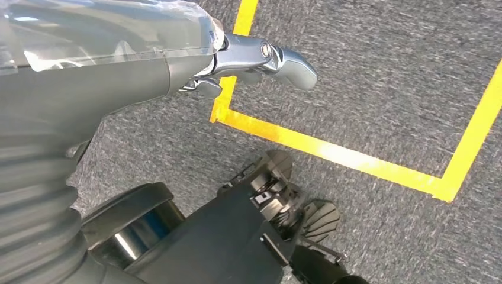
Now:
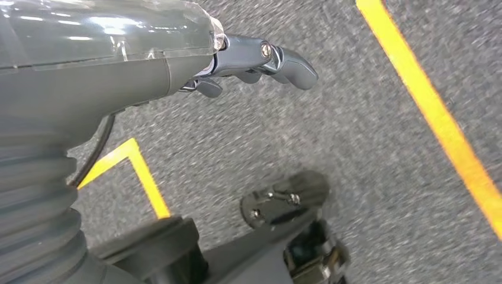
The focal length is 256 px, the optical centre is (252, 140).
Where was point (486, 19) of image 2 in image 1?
out of view
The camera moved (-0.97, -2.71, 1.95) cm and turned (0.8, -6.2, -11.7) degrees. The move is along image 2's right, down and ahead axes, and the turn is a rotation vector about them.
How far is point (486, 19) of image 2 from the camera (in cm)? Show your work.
Same point in image 1: out of view, so can't triangulate
Depth ≈ 27.8 cm
